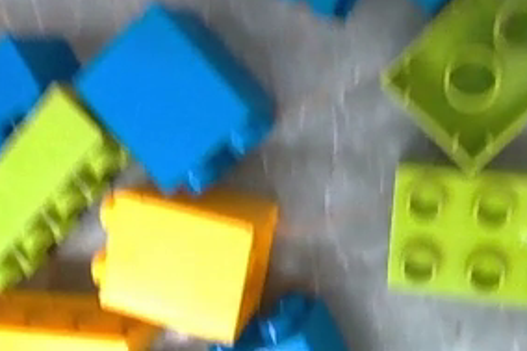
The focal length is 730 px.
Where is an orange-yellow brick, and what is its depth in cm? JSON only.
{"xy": [180, 266], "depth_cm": 18.7}
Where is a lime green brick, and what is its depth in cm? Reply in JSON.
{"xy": [58, 164], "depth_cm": 19.5}
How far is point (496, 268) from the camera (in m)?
0.178
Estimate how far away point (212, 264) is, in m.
0.185
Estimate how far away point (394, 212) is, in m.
0.184
